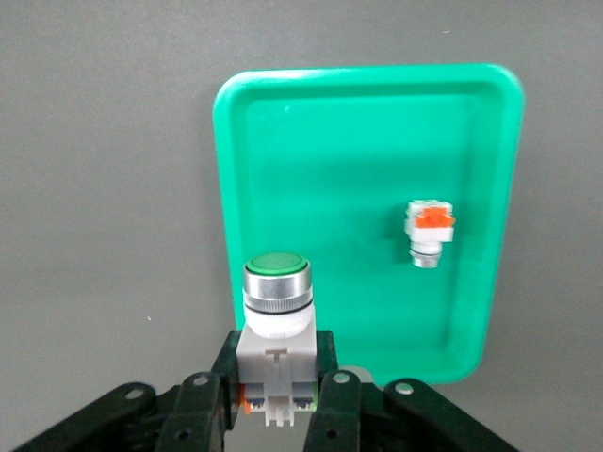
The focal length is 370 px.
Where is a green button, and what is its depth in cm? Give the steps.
Location: (273, 264)
Edge pixels: (246, 264), (306, 264)
Apparent span = 306 - 246 = 60 px
Real span ≈ 2.5 cm
Distance from the camera = focal length * real span / apparent span = 370 * 2.5 / 60 = 15.4 cm
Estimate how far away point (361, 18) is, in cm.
30.6
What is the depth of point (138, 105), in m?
0.328
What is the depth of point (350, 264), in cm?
38.6
